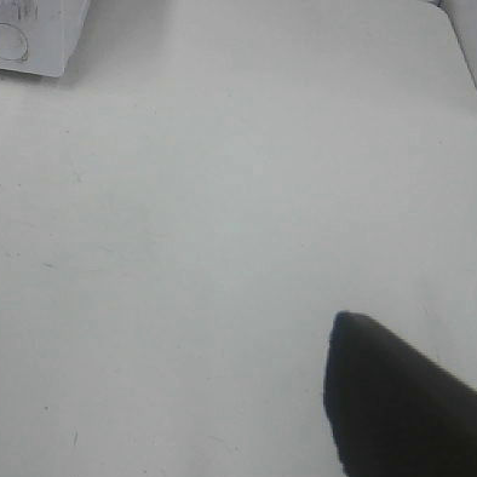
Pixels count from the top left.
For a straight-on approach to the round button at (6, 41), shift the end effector 11.3 cm left and 1.6 cm up.
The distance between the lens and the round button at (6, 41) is 49.3 cm.
